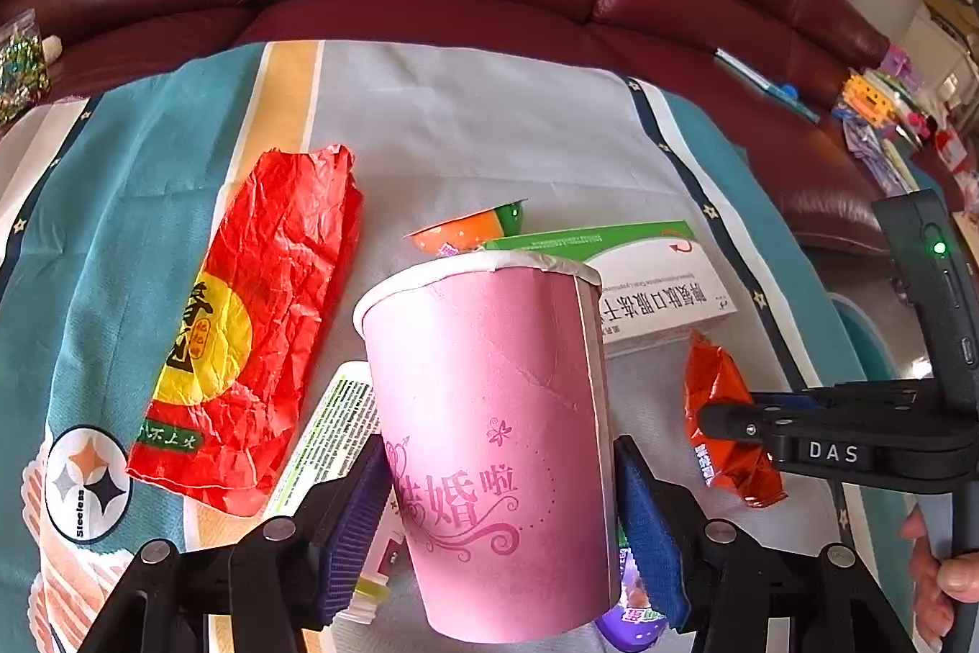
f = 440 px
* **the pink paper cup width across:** 5 cm
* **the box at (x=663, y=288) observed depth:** 23 cm
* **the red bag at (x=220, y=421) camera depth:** 16 cm
